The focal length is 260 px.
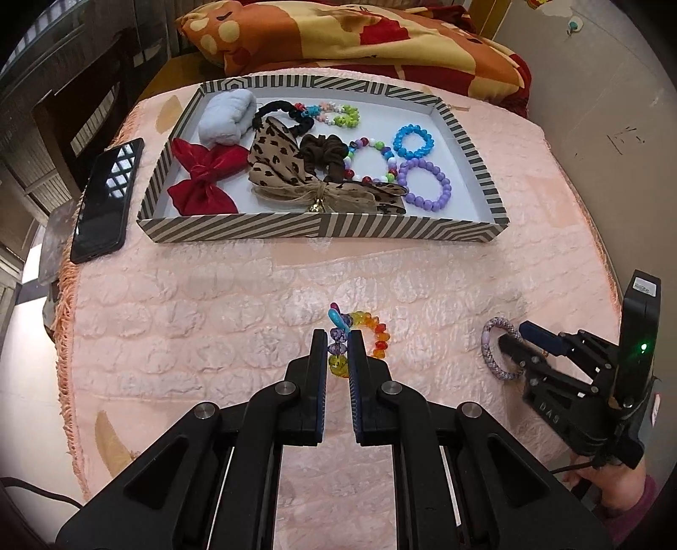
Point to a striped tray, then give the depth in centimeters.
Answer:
[322, 227], 19.1 centimeters

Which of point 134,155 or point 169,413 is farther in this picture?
point 134,155

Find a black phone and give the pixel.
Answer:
(106, 199)

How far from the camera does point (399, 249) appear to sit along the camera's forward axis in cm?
21.7

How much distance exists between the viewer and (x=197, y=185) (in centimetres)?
18.0

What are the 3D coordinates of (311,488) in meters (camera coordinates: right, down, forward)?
(-0.017, 0.146, 0.137)

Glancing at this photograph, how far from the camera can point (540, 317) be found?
0.720ft

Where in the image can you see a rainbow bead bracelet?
(377, 331)

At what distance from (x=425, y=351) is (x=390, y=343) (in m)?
0.03

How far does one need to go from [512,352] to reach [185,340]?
0.26 m

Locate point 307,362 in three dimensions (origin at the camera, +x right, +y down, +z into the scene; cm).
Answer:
(-1.1, 3.2, 9.4)

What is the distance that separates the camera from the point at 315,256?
0.20m

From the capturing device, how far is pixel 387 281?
20.5 cm

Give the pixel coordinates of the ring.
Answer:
(491, 339)

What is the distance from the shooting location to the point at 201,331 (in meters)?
0.17

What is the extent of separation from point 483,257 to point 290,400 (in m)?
0.23

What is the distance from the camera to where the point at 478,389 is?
18.2cm

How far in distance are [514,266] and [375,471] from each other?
0.24 meters

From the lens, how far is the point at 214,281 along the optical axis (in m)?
0.18

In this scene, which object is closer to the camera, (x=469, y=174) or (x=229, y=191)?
(x=229, y=191)
